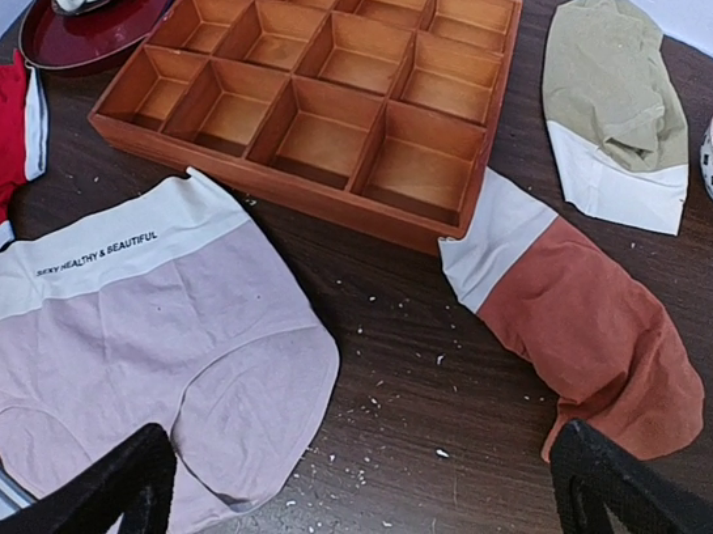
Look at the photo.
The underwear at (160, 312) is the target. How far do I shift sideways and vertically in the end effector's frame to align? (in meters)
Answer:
Go 0.155 m to the left and 0.108 m down.
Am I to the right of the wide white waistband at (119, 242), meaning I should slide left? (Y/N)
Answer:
Y
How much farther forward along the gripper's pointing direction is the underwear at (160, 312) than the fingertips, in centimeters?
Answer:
About 20.2 cm.
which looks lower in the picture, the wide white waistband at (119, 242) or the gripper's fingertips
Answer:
The gripper's fingertips are lower in the picture.
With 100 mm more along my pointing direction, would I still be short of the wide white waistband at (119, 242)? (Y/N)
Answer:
Y
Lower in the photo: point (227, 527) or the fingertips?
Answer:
In the photo, point (227, 527) appears lower than the fingertips.
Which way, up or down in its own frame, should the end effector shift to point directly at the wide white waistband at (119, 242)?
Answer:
You'd move down.
